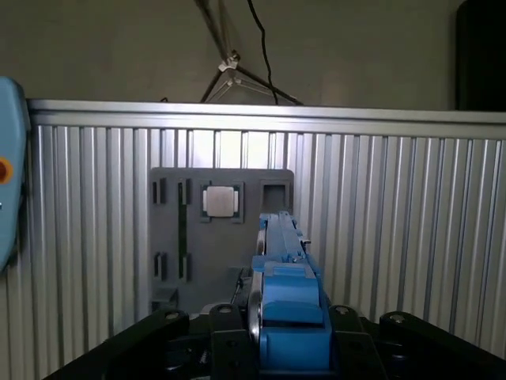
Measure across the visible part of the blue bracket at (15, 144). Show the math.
Actual span ≈ 22.2 cm
Opposite edges: (15, 81), (15, 244)
Span in pixels = 244 − 81 = 163 px
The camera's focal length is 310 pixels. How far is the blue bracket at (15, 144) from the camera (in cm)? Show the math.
Depth = focal length × actual span / span in pixels = 310 × 22.2 / 163 = 42.2 cm
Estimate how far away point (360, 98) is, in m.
1.21
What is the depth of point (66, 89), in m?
1.27
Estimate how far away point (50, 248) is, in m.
0.46
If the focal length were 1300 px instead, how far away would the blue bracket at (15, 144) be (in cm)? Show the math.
Depth = focal length × actual span / span in pixels = 1300 × 22.2 / 163 = 177.1 cm
